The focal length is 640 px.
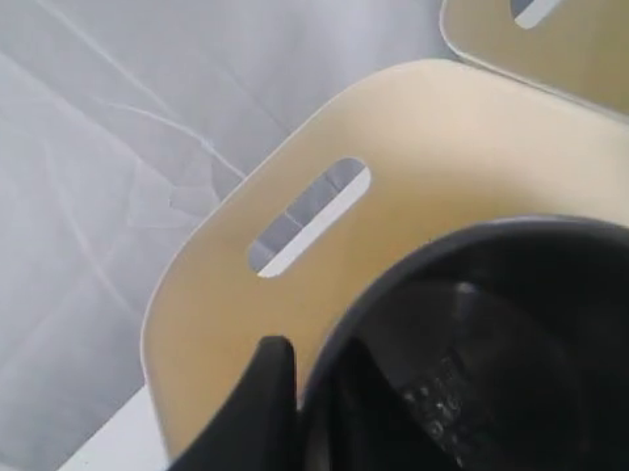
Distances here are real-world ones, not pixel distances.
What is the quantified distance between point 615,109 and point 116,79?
0.33m

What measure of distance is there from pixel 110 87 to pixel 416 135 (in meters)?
0.25

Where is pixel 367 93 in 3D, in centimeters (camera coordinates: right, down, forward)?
(2.5, -6.7, 30.1)

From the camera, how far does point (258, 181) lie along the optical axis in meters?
0.32

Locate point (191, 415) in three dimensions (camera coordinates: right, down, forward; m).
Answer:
(-0.051, 0.073, 0.267)

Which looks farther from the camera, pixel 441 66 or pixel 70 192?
pixel 70 192

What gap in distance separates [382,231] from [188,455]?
277mm

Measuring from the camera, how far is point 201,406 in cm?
27.7

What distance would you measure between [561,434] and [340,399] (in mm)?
75

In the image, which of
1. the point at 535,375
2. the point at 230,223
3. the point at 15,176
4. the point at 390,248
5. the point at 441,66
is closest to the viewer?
the point at 535,375

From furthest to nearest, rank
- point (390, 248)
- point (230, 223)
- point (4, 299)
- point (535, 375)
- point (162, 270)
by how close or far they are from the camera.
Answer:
1. point (162, 270)
2. point (4, 299)
3. point (390, 248)
4. point (230, 223)
5. point (535, 375)

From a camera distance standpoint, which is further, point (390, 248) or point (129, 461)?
point (129, 461)

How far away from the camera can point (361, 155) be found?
0.32 m

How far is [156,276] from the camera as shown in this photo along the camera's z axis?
0.55m

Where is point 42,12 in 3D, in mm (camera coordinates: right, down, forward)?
(-175, -143, 411)

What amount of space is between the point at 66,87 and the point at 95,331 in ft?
0.69

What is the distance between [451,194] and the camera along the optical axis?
32.9 cm

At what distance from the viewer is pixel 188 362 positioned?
295 mm

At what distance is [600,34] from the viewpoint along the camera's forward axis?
352mm

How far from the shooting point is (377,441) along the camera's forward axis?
82 millimetres

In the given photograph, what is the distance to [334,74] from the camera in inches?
20.84

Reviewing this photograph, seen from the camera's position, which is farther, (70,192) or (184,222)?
(184,222)

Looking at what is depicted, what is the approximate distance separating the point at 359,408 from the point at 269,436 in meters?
0.01
